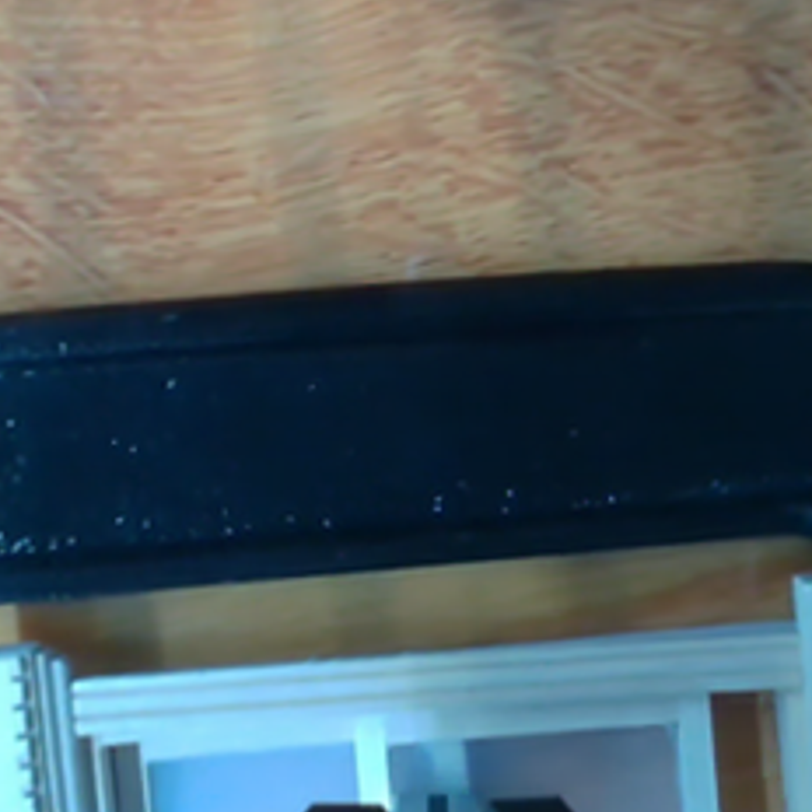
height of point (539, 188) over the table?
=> 0.0 in
